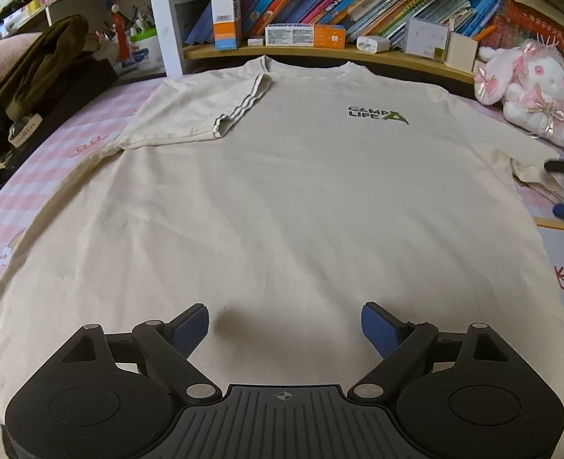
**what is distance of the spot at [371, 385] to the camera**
The spot at [371, 385] sits about 6.1 cm away.

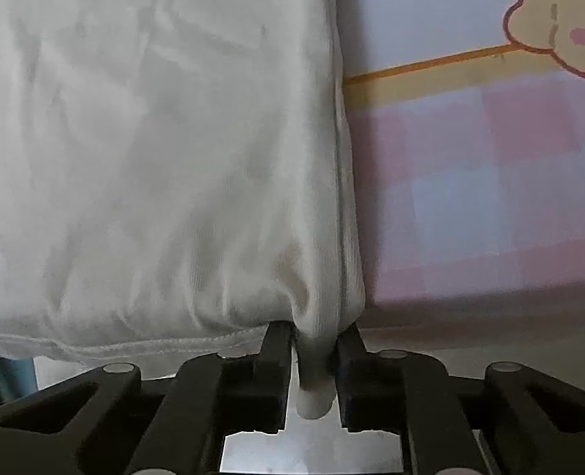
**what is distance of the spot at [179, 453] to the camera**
The spot at [179, 453] sits about 6.3 cm away.

